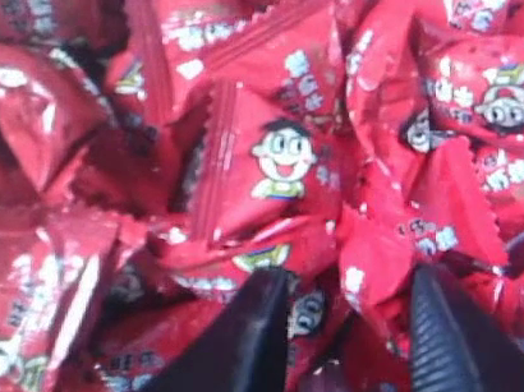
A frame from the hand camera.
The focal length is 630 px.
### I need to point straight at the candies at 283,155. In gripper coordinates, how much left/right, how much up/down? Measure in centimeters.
Left by 1.3 cm and up by 2.7 cm.

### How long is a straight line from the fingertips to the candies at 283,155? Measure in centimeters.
3.2 cm.

